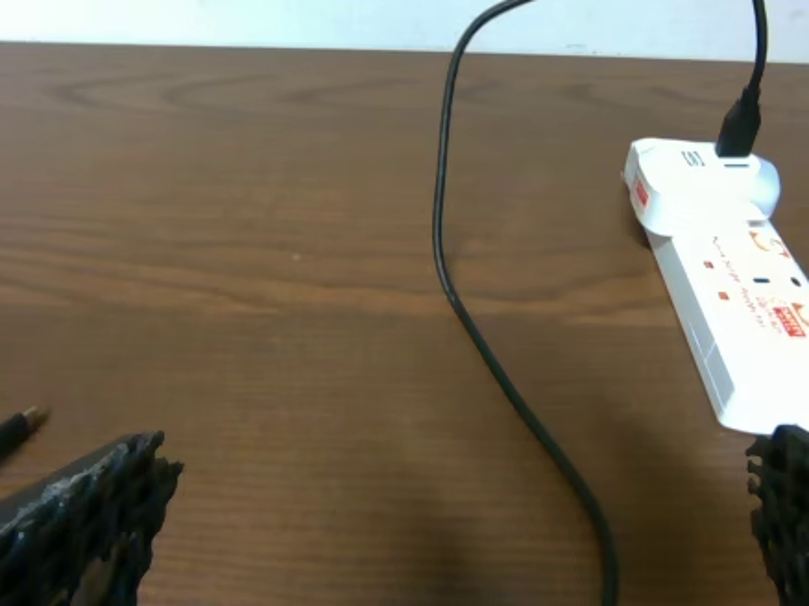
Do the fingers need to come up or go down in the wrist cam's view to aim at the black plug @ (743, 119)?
up
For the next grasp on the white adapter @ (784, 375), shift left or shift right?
right
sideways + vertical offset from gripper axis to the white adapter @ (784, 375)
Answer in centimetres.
right 13.1 cm and down 6.4 cm
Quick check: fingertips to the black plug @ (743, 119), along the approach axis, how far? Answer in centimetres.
approximately 23.1 cm
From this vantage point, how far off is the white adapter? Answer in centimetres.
approximately 23.5 cm
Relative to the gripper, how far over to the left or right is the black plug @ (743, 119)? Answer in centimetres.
right 14.5 cm
